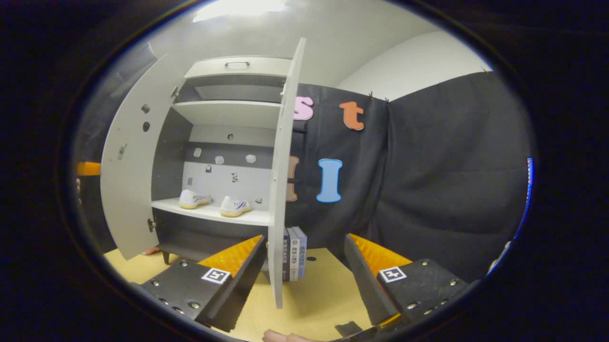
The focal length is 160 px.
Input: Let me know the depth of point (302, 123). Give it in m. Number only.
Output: 1.028
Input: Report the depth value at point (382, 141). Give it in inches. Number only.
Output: 43.8
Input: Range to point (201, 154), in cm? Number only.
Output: 67.4
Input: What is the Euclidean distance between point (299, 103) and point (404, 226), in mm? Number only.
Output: 1246
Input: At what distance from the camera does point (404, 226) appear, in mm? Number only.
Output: 837
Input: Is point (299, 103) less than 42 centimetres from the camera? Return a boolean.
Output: False
